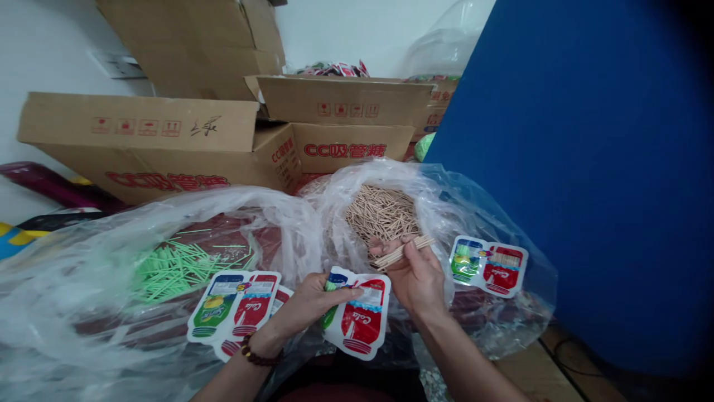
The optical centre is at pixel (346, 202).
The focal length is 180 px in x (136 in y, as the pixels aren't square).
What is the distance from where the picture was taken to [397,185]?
17.85 inches

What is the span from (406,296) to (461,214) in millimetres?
278

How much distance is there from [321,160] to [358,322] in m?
0.64

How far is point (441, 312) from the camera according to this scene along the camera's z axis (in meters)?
0.21

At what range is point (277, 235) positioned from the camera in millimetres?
459

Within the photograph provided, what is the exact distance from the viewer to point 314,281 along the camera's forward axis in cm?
25.0

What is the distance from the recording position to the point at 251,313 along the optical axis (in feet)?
1.01

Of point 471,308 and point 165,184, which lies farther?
point 165,184

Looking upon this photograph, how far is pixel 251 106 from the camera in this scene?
354 mm

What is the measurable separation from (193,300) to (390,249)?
0.40 meters

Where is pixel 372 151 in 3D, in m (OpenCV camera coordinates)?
(0.098, -0.252, 0.656)

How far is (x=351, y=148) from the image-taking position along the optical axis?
0.64 metres

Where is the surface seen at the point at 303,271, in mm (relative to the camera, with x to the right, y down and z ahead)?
(-91, 199, 380)

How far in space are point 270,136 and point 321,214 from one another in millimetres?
284

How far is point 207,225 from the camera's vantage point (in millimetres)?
495

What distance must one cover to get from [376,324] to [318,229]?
22.9 centimetres

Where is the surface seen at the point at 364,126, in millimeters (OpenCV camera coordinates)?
(60, -329, 572)

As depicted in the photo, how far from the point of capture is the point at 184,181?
432mm

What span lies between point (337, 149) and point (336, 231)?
432 mm
